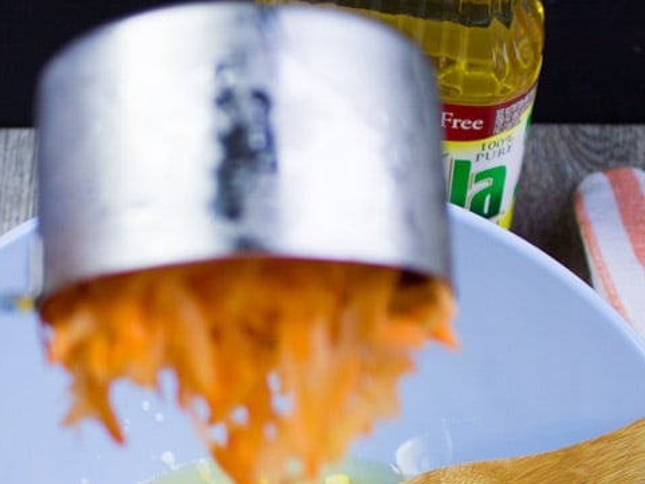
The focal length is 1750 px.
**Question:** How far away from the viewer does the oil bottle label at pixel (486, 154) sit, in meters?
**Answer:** 0.57

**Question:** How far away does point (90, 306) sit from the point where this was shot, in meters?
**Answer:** 0.38

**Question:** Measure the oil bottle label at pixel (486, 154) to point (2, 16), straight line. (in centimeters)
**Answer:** 21

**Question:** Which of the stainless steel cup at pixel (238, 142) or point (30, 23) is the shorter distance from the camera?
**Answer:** stainless steel cup at pixel (238, 142)

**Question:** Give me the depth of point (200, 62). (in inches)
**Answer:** 14

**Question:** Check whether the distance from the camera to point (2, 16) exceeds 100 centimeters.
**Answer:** No

